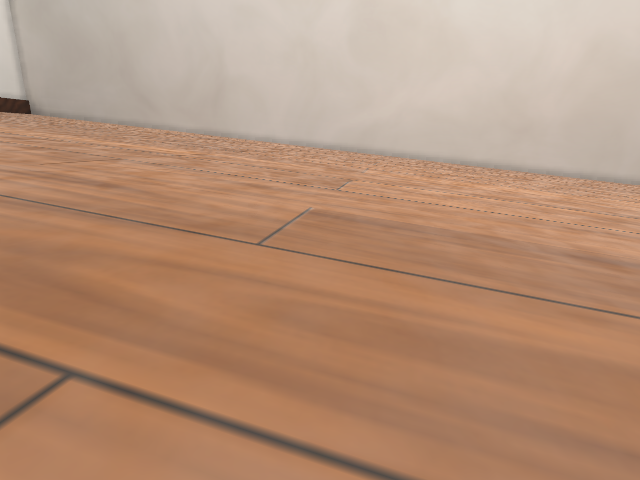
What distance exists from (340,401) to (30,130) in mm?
1180

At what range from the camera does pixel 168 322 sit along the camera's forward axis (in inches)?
4.89

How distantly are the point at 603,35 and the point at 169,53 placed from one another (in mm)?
1911

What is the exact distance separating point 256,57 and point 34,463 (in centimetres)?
175.8

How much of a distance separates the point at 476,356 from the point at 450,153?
4.888 feet

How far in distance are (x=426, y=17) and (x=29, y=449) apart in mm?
1662

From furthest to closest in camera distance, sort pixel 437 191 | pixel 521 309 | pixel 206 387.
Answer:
pixel 437 191, pixel 521 309, pixel 206 387

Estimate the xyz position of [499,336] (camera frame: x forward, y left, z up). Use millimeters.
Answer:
(138, -78, -42)

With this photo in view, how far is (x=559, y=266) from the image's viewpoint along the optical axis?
235mm

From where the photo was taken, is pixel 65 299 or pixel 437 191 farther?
pixel 437 191

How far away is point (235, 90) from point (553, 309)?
173.9 centimetres

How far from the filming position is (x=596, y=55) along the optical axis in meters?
1.22

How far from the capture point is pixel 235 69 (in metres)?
1.58

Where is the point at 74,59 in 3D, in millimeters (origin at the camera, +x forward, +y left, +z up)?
(1795, 1388, 1020)

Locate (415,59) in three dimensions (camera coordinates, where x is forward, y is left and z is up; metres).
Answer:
(1.373, -0.413, 0.781)

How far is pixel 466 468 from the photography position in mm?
80

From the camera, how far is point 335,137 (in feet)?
5.09

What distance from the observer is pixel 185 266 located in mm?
173

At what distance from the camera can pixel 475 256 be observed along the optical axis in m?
0.24

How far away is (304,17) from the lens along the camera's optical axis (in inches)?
56.54

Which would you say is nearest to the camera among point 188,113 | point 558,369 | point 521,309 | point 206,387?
point 206,387

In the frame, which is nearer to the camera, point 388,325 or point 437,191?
point 388,325

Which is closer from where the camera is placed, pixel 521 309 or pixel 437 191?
pixel 521 309
